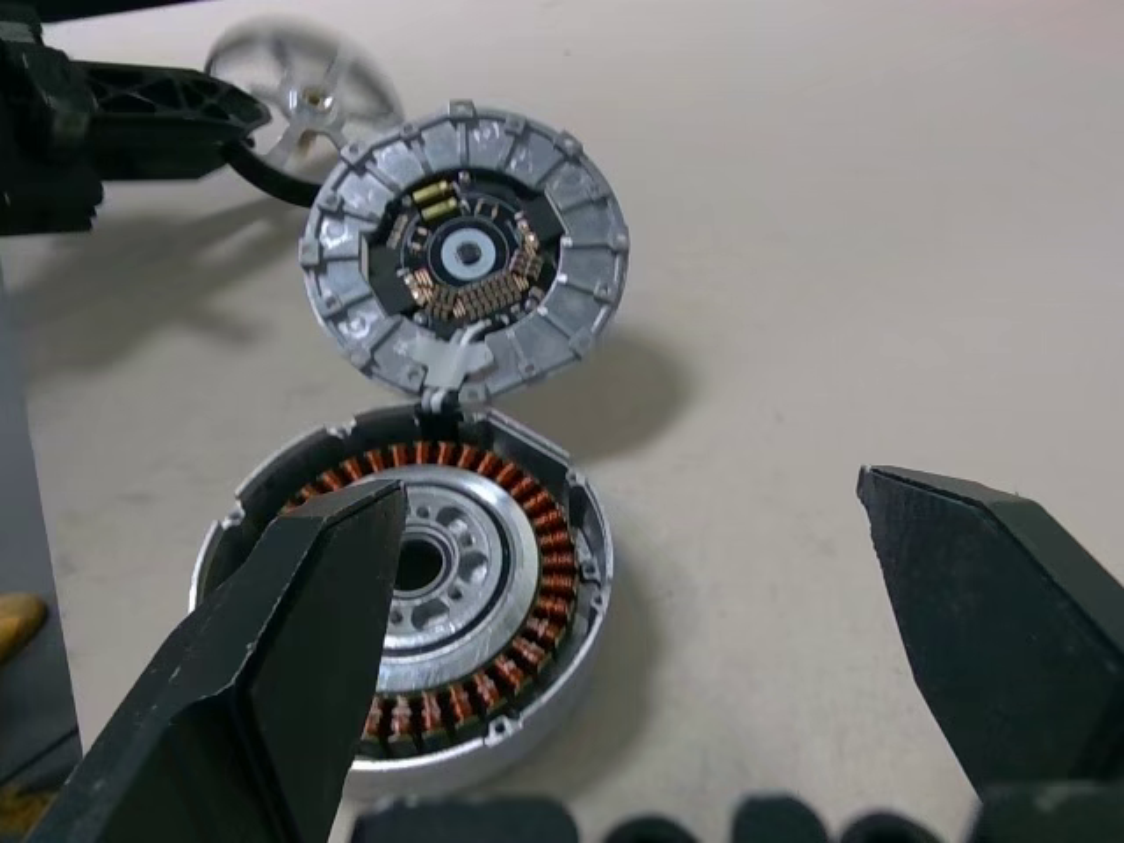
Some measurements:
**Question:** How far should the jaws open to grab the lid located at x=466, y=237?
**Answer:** 9.1 centimeters

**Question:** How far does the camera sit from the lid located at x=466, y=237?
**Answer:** 19.8 centimeters

